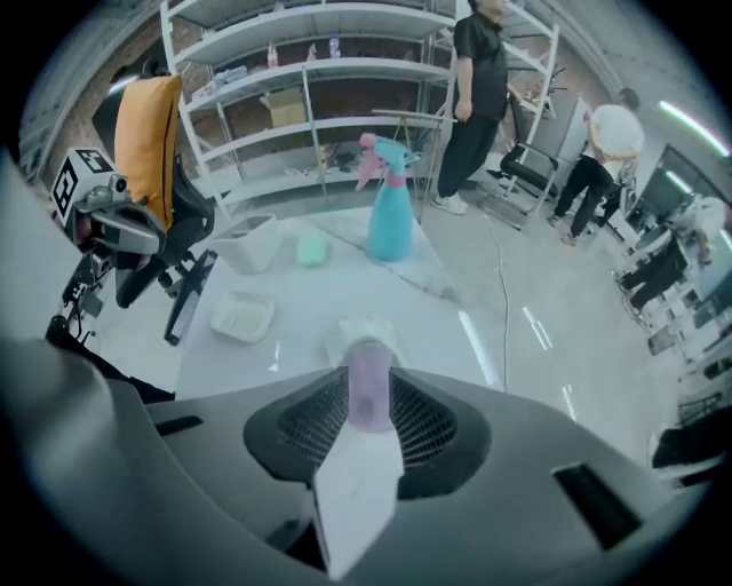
> Where along the depth axis is the white holder near column 347, row 333, counting from the camera (inches)?
7.4
> Any teal spray bottle in view? Return a boolean.
true
